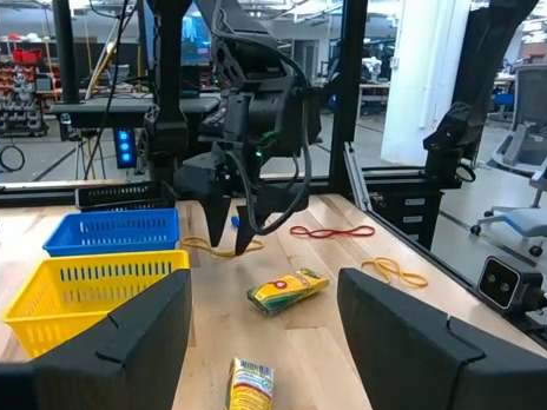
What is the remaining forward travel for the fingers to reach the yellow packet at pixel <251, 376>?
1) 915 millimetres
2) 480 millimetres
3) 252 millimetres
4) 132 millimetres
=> 4
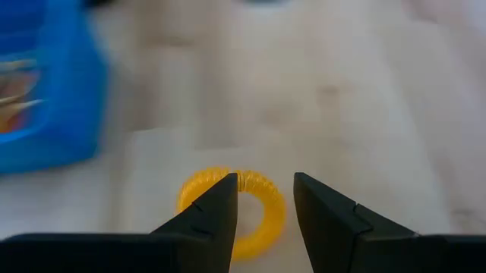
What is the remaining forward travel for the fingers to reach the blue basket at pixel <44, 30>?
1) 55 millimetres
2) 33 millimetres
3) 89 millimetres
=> 3
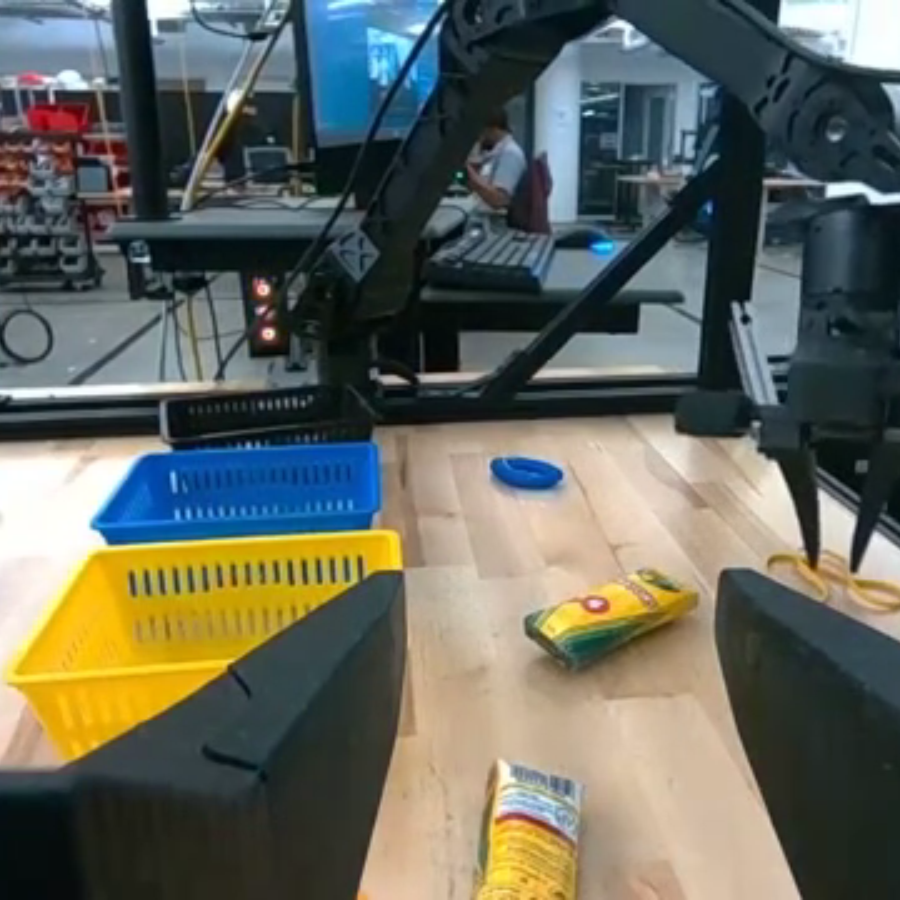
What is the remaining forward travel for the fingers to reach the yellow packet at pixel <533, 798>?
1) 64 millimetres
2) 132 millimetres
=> 2
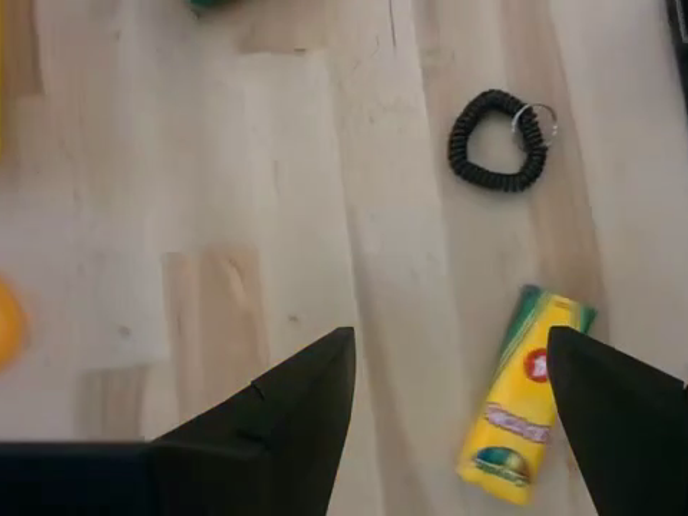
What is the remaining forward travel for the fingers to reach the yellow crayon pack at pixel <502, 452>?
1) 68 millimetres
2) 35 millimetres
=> 1
